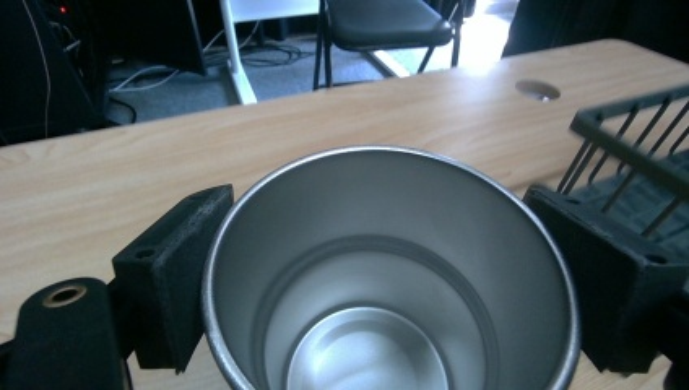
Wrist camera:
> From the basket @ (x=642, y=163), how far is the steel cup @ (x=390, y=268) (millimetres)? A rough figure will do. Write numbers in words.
One hundred twenty-two millimetres
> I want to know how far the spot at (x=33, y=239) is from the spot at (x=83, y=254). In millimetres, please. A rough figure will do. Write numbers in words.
Forty-one millimetres
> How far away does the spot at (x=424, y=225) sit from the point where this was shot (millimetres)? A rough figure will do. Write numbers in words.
Ninety-eight millimetres
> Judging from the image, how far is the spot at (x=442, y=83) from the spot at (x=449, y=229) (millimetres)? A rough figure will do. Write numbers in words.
Three hundred fifty-five millimetres
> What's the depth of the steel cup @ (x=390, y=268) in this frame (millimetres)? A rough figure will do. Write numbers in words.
One hundred five millimetres
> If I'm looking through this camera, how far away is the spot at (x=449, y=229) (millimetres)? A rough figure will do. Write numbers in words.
Ninety-five millimetres
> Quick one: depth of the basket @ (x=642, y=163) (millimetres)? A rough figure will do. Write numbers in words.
One hundred forty-five millimetres
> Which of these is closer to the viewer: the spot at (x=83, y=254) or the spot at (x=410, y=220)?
The spot at (x=410, y=220)
